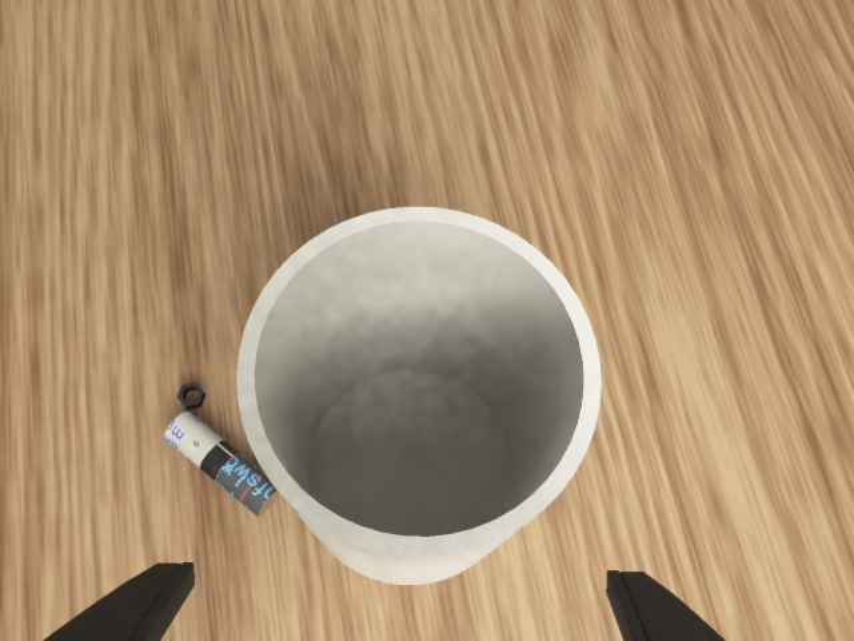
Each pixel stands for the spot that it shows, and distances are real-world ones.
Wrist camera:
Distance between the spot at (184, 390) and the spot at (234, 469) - 4.3 cm
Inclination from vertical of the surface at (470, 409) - 90°
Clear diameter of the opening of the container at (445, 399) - 8.3 cm
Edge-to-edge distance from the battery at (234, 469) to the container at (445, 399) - 0.6 cm
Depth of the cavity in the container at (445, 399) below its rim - 13.3 cm
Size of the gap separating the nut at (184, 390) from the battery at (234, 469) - 0.3 cm
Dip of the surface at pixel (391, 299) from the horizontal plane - 90°
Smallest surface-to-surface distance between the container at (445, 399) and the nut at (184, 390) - 4.5 cm
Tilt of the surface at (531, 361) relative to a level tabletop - 90°
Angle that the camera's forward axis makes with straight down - 21°
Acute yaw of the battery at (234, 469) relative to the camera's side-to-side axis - 38°
